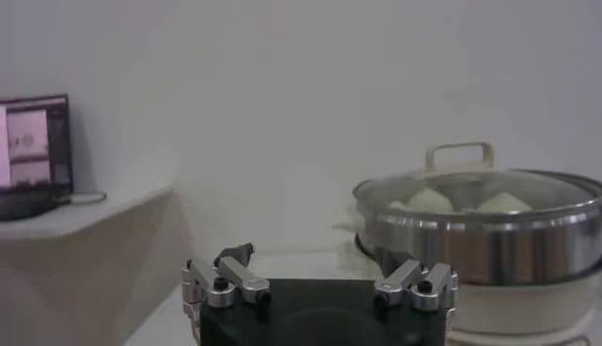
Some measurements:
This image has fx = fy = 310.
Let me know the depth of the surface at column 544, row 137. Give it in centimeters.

about 69.6cm

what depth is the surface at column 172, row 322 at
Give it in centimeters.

about 57.3cm

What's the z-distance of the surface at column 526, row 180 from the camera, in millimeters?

about 458mm

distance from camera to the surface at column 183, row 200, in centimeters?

about 83.5cm

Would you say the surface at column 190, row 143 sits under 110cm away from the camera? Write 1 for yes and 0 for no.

1

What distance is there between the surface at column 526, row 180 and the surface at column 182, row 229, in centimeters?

about 77.9cm

